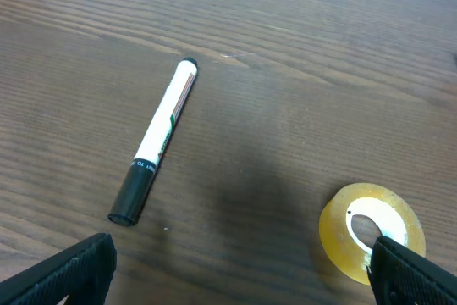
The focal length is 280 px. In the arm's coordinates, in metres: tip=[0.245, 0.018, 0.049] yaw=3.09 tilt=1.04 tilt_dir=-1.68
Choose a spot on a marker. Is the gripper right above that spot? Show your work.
Marker: pixel (124, 214)
Spot straight below the gripper: (226, 280)
Gap right in the picture ≈ -0.060 m
Gap up in the picture ≈ 0.031 m
Picture right, in the arm's axes = (cos(yaw), sin(yaw)) = (cos(3.09), sin(3.09)) = (-0.999, 0.052)
Picture up, in the arm's axes = (-sin(yaw), cos(yaw)) = (-0.052, -0.999)
Move = gap right * picture right + gap up * picture up = -0.060 * (-0.999, 0.052) + 0.031 * (-0.052, -0.999) = (0.058, -0.034) m
New position = tip + move = (0.245, 0.018) + (0.058, -0.034) = (0.303, -0.016) m
Length of the move = sqrt(0.058^2 + (-0.034)^2) = 0.067 m
Lined up (within 0.02 m)? 0.067 >= 0.02, so no
